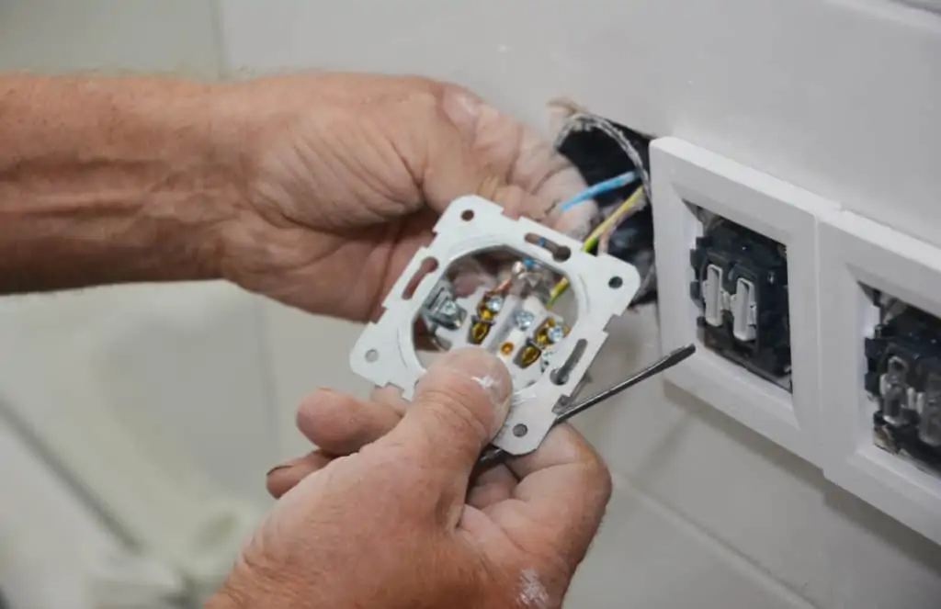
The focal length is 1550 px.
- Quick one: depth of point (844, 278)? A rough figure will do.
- ~37 centimeters
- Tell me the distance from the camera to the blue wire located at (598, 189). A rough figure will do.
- ~44 centimeters
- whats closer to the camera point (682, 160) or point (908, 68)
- point (908, 68)
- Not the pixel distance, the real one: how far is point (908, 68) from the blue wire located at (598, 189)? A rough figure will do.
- ~12 centimeters
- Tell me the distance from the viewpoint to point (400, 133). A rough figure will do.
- ~46 centimeters
